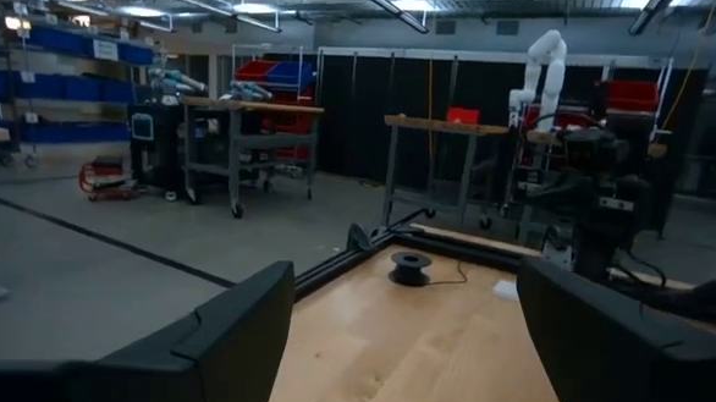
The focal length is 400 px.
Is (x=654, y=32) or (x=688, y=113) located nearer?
(x=688, y=113)

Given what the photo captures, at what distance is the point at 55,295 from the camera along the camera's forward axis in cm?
189.9

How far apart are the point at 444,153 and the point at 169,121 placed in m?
2.480

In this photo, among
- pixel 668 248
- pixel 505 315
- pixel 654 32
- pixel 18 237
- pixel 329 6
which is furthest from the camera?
pixel 329 6

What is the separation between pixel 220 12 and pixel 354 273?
5848 mm

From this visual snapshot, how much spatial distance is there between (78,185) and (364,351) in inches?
172.56

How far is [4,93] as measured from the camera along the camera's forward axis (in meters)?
4.111

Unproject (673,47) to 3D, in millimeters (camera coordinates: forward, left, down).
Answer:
(4142, -3375, -1645)

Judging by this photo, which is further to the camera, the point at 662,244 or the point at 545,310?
the point at 662,244

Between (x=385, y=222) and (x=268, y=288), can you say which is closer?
(x=268, y=288)

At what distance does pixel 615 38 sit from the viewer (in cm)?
432.3

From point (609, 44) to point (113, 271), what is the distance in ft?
16.832

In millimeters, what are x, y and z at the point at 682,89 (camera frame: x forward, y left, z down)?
(3416, -2868, -983)

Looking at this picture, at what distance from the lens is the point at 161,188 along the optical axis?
3719mm

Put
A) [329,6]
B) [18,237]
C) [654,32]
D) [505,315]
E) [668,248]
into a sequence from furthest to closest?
1. [329,6]
2. [654,32]
3. [668,248]
4. [18,237]
5. [505,315]

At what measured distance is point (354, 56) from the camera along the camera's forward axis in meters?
4.903

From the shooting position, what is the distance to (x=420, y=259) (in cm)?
63.8

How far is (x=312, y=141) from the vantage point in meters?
4.130

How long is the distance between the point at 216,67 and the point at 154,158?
7.586 ft

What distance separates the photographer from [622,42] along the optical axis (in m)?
4.300

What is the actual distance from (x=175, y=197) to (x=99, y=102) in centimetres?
208.5

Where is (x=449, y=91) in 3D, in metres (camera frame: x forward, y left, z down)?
(4.356, -1.003, -1.208)

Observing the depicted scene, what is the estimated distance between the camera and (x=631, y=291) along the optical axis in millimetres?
618
